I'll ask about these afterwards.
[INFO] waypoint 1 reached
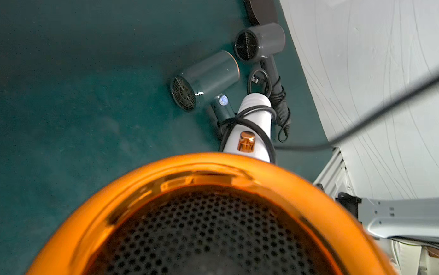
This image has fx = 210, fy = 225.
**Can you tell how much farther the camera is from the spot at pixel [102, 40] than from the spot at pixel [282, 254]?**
The spot at pixel [102, 40] is farther by 9 inches.

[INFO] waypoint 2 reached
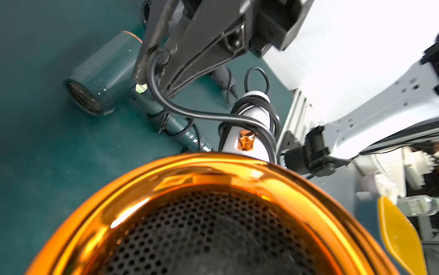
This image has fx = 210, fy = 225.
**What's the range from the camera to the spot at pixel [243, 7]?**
Looks like 4 inches.

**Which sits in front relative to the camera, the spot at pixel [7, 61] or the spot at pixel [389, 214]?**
Going with the spot at pixel [7, 61].

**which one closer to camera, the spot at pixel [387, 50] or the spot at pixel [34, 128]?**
Looks like the spot at pixel [34, 128].

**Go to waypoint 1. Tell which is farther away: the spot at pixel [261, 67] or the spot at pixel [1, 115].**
The spot at pixel [261, 67] is the farther one.

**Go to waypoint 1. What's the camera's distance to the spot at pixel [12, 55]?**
Around 9 inches.

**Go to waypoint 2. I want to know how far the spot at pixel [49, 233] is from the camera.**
Its depth is about 10 inches.

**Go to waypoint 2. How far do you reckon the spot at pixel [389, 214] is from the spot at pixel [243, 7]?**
I get 33 inches.

